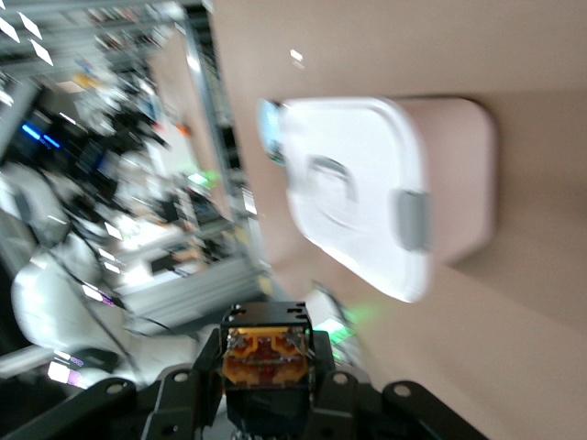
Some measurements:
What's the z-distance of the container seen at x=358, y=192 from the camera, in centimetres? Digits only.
42.7

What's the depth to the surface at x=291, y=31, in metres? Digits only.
0.774

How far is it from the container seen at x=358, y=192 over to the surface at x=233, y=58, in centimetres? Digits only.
96.7

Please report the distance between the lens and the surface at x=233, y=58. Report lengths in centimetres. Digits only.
119.2

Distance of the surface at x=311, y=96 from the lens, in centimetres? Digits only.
77.9

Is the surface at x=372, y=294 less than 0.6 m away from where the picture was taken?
No

